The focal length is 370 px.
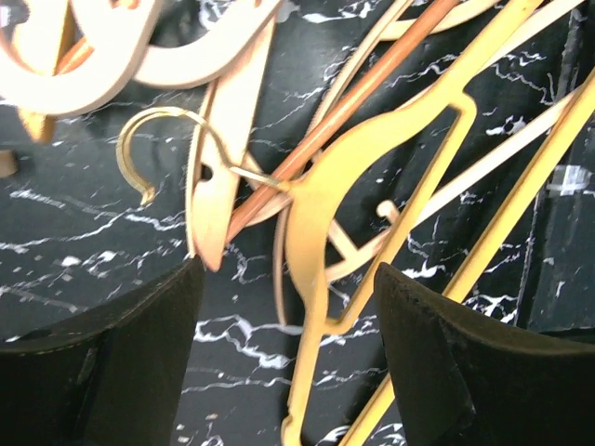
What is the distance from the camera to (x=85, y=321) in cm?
8.5

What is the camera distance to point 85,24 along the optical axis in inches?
5.71

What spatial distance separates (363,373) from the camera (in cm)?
27.1

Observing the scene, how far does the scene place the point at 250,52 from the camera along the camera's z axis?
168 millimetres

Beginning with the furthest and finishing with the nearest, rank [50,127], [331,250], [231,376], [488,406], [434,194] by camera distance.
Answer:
[231,376], [331,250], [434,194], [50,127], [488,406]

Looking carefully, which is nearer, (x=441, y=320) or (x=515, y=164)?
(x=441, y=320)

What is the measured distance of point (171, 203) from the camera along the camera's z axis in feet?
0.706

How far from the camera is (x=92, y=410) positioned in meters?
0.070

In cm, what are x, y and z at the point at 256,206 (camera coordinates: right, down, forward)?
(-1.8, -1.0, 18.8)

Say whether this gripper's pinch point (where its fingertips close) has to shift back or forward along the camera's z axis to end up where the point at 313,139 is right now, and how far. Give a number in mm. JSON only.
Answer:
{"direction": "forward", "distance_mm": 34}

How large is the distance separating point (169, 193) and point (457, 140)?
0.162 meters

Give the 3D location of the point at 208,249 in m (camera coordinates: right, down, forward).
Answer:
(-0.042, 0.012, 0.189)

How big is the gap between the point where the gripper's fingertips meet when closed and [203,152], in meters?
0.076

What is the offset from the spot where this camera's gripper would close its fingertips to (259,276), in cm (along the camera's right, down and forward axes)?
(-1.8, 1.4, 8.8)

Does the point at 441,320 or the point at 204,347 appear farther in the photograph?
the point at 204,347

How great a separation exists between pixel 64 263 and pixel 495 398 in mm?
231

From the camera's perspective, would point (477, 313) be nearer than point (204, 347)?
Yes

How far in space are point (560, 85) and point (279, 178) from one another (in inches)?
7.43

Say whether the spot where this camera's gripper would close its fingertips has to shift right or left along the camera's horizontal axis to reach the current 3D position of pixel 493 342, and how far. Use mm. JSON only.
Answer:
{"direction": "right", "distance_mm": 41}

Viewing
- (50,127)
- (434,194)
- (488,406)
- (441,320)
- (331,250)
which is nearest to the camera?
(488,406)

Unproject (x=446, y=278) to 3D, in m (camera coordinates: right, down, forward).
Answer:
(0.110, 0.037, 0.256)

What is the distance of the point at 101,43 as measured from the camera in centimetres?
14.5

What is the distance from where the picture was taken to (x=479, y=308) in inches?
10.50

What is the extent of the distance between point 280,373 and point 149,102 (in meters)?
0.197

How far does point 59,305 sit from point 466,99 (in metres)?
0.261

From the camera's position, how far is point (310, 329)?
216mm

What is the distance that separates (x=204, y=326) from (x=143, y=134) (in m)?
0.127
